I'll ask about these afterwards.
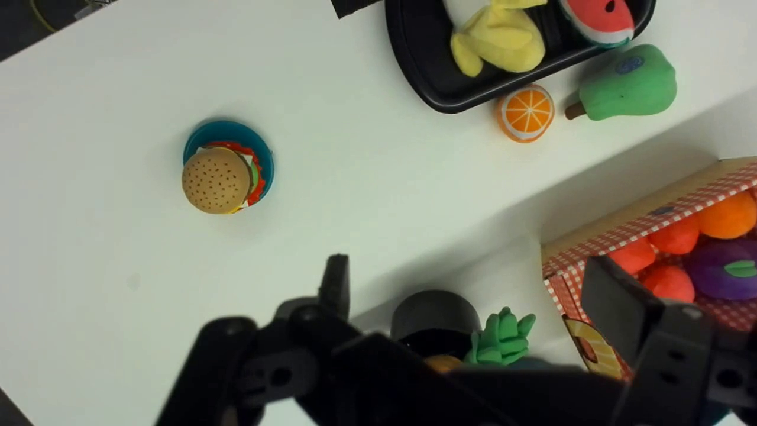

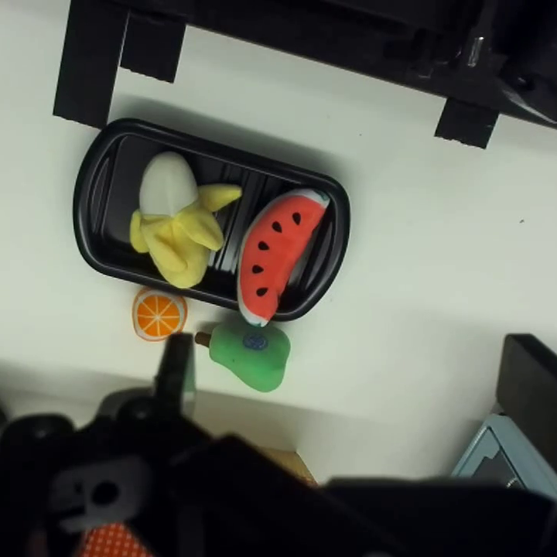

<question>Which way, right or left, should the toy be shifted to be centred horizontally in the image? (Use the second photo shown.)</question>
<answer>right</answer>
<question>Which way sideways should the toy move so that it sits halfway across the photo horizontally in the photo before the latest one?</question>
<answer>left</answer>
